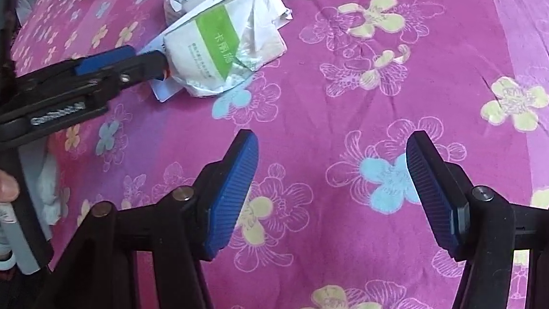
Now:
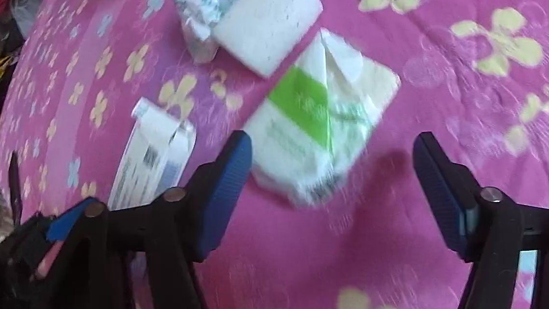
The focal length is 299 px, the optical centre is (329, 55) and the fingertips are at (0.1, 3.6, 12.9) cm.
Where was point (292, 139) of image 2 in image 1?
[203, 62]
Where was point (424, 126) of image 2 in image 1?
[304, 67]
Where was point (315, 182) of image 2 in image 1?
[211, 93]
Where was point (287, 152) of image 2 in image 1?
[198, 70]
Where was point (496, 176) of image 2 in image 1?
[351, 102]
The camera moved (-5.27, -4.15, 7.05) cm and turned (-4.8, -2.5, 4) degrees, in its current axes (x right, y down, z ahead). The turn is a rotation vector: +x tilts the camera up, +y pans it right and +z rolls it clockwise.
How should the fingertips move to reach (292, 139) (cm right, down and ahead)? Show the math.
In image 1: (203, 62)
Lens distortion: small
Corrected for the turn = (203, 62) rotated by (4.8, 2.5, -4) degrees = (218, 45)
Shift in y = 45 - 139 = -94 px
Pixels from centre = 45 - 55 = -10 px
Depth = (focal length * move down - pixels from centre * move ahead) / shift = (299 * (-4.15) - (-10) * 7.05) / (-94) = (-1240.85 - (-70.5)) / (-94) = -1170.35 / (-94) = 12.5 cm
Right of the camera = (x - centre x) * depth / focal length = (292 - 329) * 12.5 / 299 = -1.5 cm
Down from the camera = (y - centre y) * depth / focal length = (139 - 55) * 12.5 / 299 = 3.5 cm
Offset = (right, down, depth) - fingertips = (-1.5, 3.5, 12.5) - (0.1, 3.6, 12.9) = (-1.6, -0.1, -0.4) cm
Is that point where the fingertips would close? yes
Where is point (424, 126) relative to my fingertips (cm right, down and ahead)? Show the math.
In image 1: (304, 67)
Lens distortion: small
Corrected for the turn = (304, 67) rotated by (4.8, 2.5, -4) degrees = (317, 43)
Shift in x = 317 - 424 = -107 px
Pixels from centre = 317 - 329 = -12 px
Depth = (focal length * move right - pixels from centre * move ahead) / shift = (299 * (-5.27) - (-12) * 7.05) / (-107) = (-1575.73 - (-84.6)) / (-107) = -1491.13 / (-107) = 13.9 cm
Right of the camera ~ 4.7 cm
Down from the camera ~ 3.5 cm
Offset = (right, down, depth) - fingertips = (4.7, 3.5, 13.9) - (0.1, 3.6, 12.9) = (4.6, -0.1, 1.0) cm
Is that point where the fingertips would close? maybe
